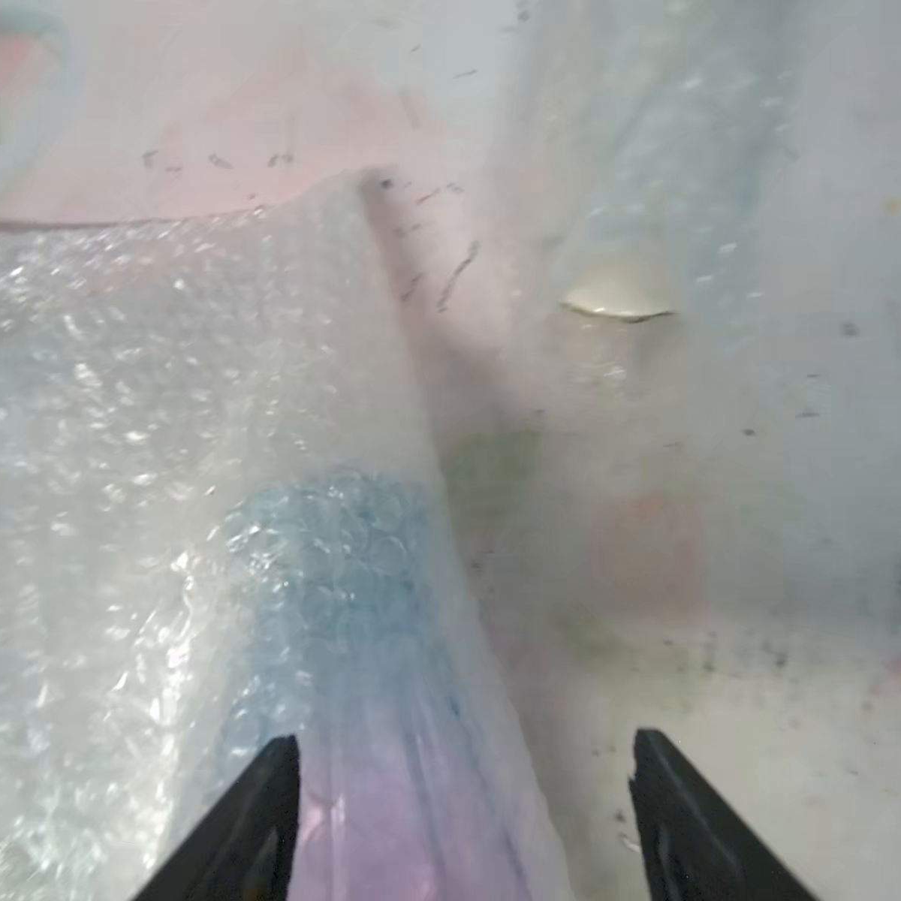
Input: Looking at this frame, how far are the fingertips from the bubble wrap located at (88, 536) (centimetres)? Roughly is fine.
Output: 17 cm
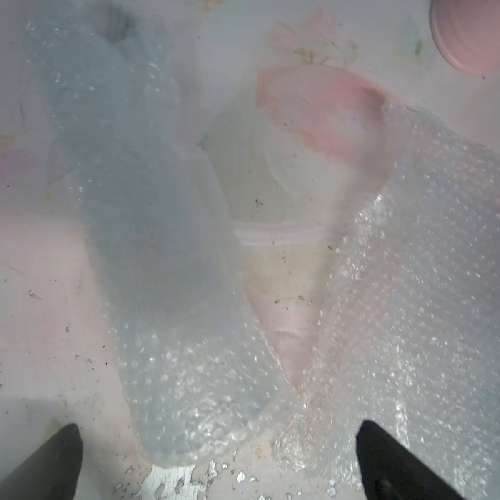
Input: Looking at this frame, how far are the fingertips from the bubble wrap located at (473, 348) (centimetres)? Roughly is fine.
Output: 28 cm
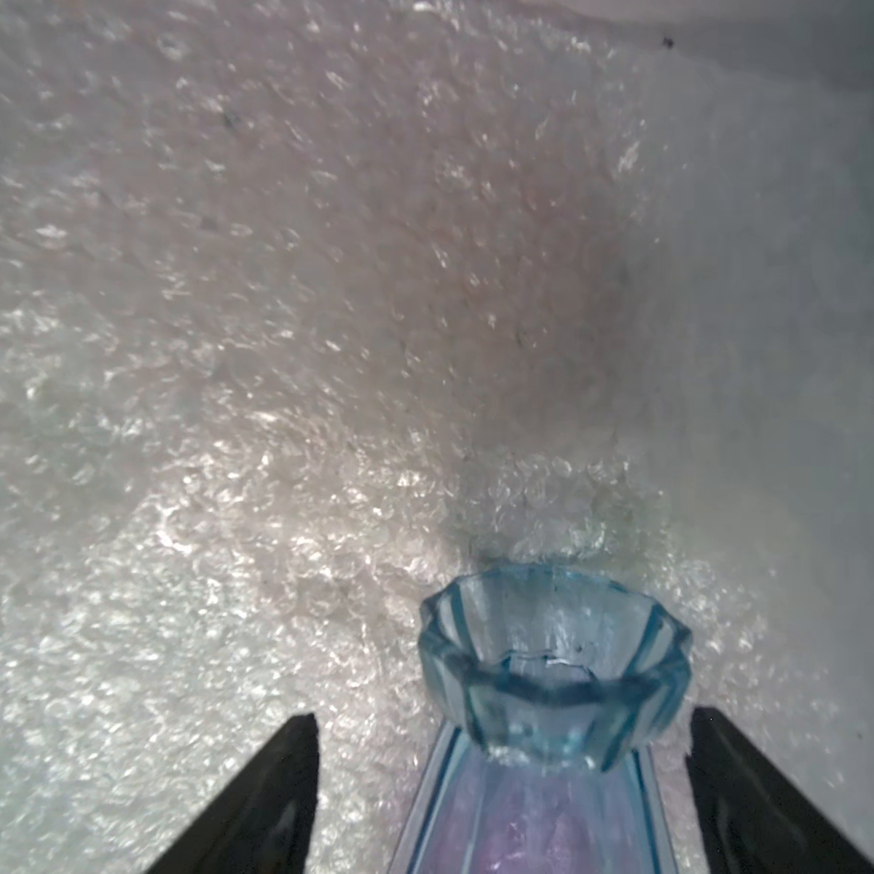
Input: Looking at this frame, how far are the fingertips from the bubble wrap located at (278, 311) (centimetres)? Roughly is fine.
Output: 10 cm
